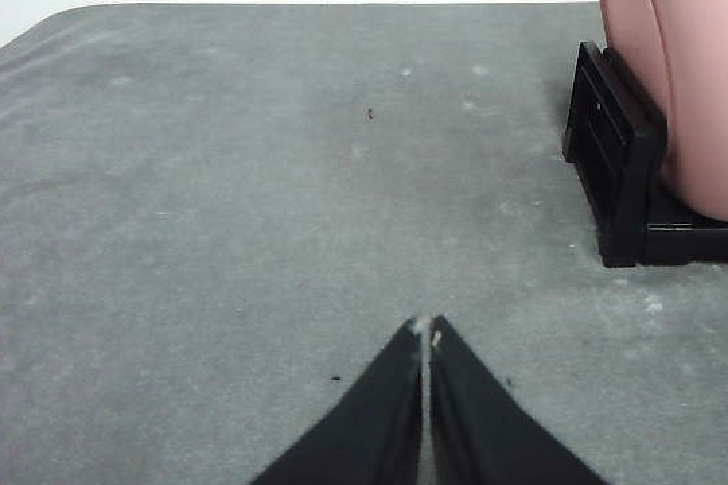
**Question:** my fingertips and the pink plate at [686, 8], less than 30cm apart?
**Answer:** yes

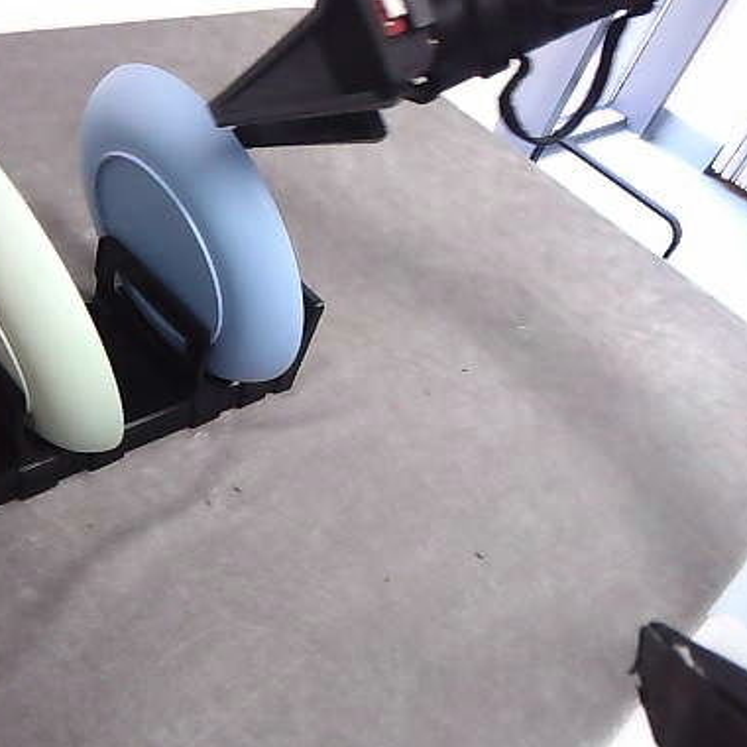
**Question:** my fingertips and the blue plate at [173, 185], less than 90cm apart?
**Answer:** yes

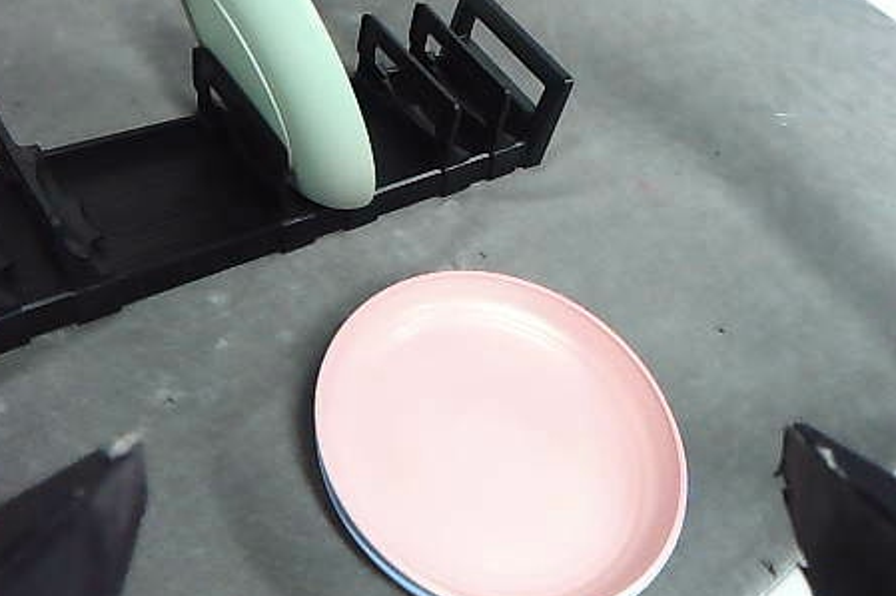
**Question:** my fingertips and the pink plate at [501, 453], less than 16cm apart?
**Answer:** no

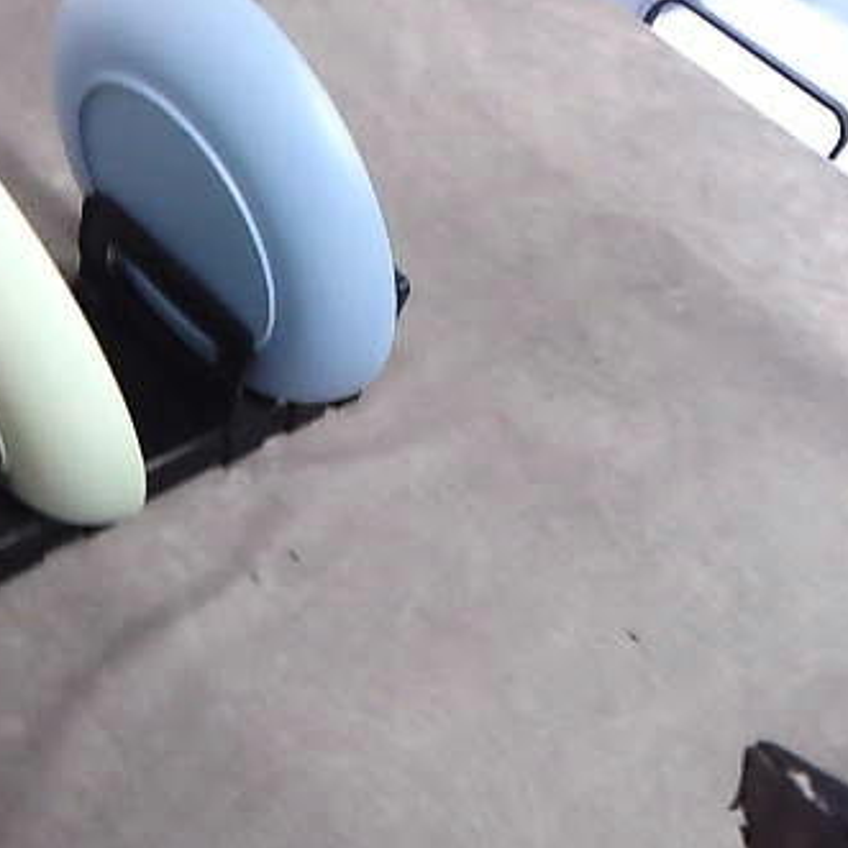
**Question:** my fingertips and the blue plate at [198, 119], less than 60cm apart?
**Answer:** yes

